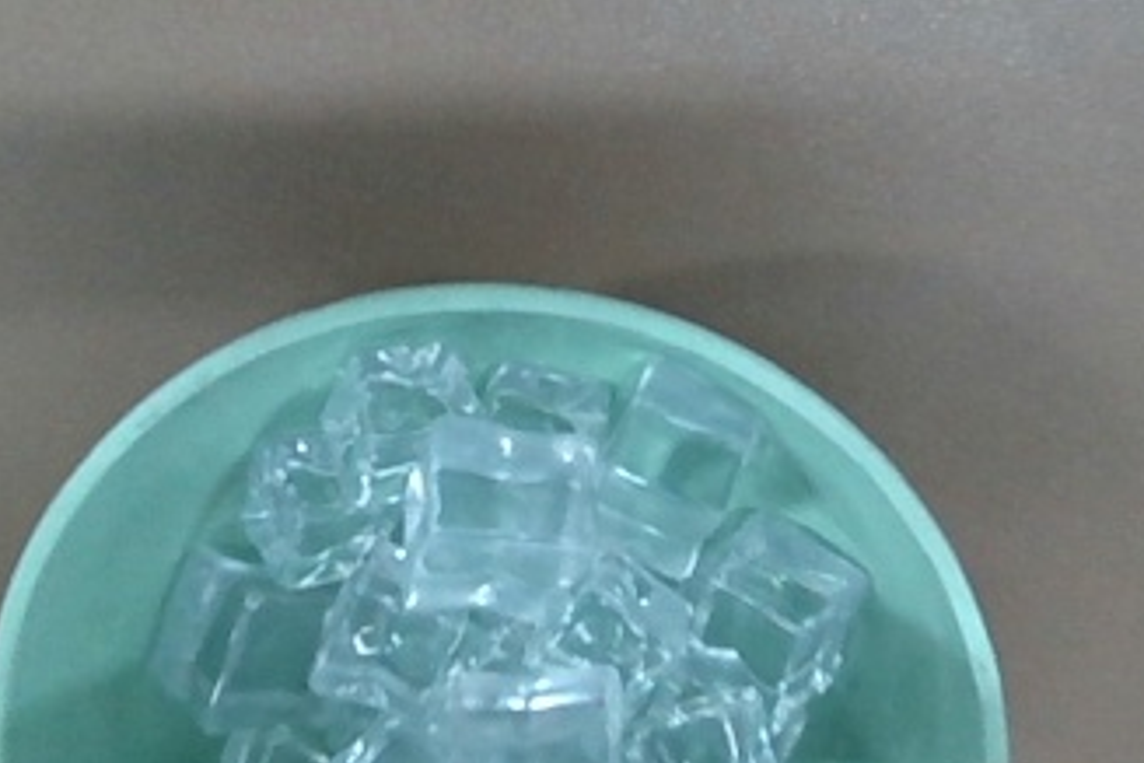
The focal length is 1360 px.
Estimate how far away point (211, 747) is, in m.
0.207
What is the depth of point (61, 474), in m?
0.225
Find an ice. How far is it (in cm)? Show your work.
Position in the image: (676, 453)
Opposite edges: (612, 438), (730, 499)
Apparent size = √((730 − 612)² + (499 − 438)²) = 133 px
True size ≈ 2.0 cm
Distance = focal length × true size ÷ apparent size = 1360 × 2.0 ÷ 133 = 20.5 cm
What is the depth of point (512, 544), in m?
0.199
